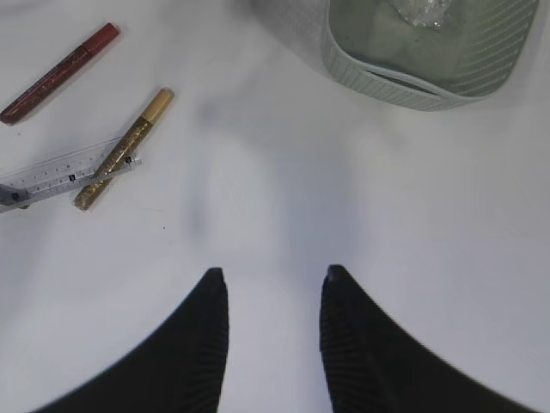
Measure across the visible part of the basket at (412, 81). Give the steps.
Real size ≈ 14.8 cm
Opposite edges: (323, 55), (519, 55)
Size in the image = 519 - 323 = 196 px
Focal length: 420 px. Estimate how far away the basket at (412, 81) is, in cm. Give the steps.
Depth = focal length × real size / size in the image = 420 × 14.8 / 196 = 31.7 cm
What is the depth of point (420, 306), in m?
0.388
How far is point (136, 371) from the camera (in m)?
0.070
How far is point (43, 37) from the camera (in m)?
0.393
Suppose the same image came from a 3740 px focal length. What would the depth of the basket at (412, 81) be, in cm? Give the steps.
Depth = focal length × real size / size in the image = 3740 × 14.8 / 196 = 282.4 cm
